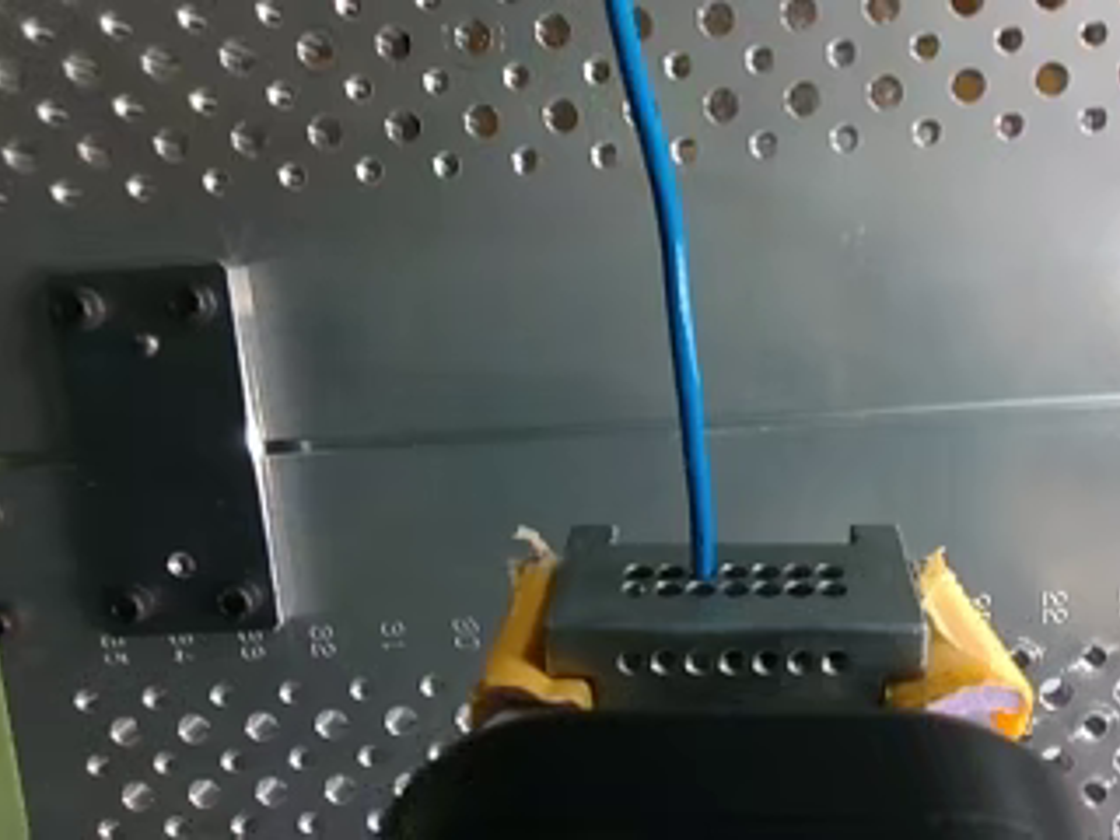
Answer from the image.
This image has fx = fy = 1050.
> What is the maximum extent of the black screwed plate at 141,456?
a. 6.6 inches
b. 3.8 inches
b. 3.8 inches
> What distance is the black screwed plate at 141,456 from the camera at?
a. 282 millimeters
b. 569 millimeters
a. 282 millimeters
